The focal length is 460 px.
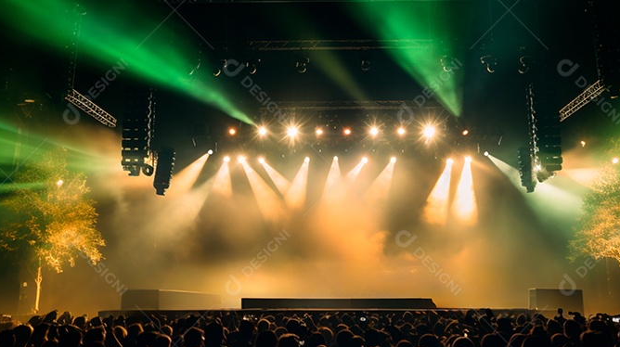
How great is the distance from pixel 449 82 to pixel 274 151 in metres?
11.0

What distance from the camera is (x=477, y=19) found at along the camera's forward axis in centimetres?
1401

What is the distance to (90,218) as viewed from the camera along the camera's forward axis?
2376cm

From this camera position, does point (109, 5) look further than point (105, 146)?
No

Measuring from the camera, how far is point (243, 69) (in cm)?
1523

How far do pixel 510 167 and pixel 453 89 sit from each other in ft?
31.5

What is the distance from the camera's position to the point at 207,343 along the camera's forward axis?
20.4ft

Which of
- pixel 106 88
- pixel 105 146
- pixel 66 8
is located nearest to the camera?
pixel 66 8

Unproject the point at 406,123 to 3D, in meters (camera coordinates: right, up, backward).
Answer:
(4.68, 2.38, -21.96)

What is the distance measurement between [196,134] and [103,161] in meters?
6.59

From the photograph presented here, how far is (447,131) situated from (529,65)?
8.27 m

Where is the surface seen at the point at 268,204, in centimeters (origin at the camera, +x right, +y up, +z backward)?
(-250, -194, -2913)

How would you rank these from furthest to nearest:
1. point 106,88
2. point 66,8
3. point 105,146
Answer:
point 105,146 > point 106,88 > point 66,8

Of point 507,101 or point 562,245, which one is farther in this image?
point 562,245

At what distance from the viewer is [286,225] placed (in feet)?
95.1

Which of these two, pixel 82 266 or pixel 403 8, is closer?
pixel 403 8

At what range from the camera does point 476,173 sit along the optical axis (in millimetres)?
27481

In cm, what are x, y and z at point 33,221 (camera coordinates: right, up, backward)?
(-1256, -219, -2218)

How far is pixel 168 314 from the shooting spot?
18658 mm

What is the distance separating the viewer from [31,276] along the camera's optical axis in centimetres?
2307

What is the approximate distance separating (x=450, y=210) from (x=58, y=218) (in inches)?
836

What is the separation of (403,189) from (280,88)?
38.8 feet

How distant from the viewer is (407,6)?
13.7m
